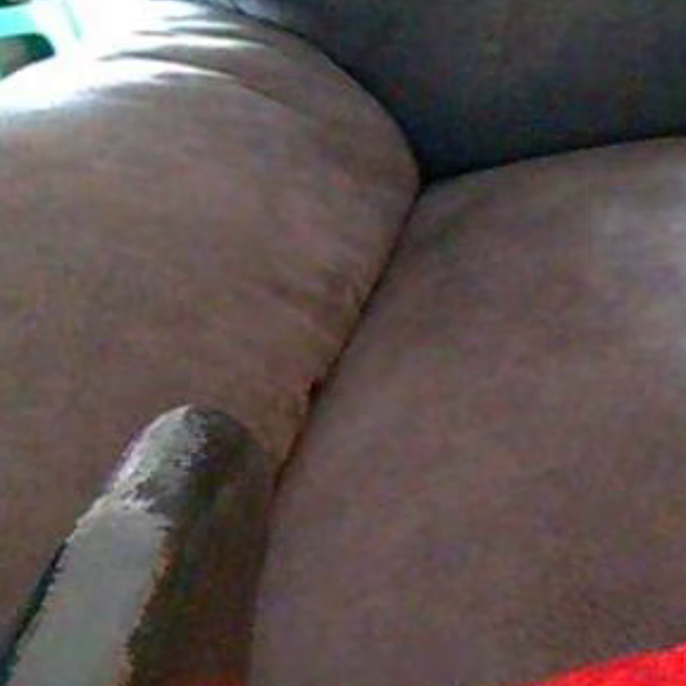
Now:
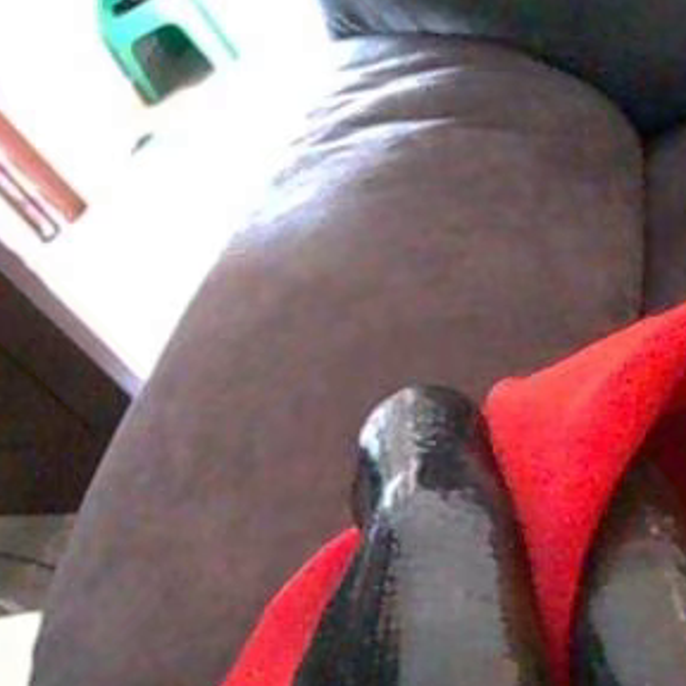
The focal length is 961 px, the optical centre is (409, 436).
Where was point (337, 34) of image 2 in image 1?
out of view
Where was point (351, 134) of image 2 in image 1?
[126, 60]
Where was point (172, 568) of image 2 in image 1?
out of view
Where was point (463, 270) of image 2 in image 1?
[179, 181]
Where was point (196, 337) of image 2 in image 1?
out of view
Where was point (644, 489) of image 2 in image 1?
on the gripper
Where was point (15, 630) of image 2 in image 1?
out of view
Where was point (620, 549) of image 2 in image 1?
on the gripper
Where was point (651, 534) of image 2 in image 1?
on the gripper
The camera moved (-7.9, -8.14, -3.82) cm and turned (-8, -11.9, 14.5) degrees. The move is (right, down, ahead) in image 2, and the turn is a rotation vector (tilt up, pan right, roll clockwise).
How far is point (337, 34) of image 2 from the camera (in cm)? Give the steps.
In image 1: out of view, so can't triangulate
Depth by eye: about 74.1 cm
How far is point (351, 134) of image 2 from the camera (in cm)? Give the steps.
In image 1: (126, 60)
Lens distortion: small
Without the rotation = (126, 60) rotated by (8, 11.9, -14.5) degrees = (219, -19)
Shift in y = -19 - 134 = -153 px
Pixels from centre = -19 - 436 = -455 px
Depth = (focal length * move down - pixels from centre * move ahead) / shift = (961 * (-8.14) - (-455) * (-3.82)) / (-153) = (-7822.54 - 1738.1) / (-153) = -9560.64 / (-153) = 62.5 cm
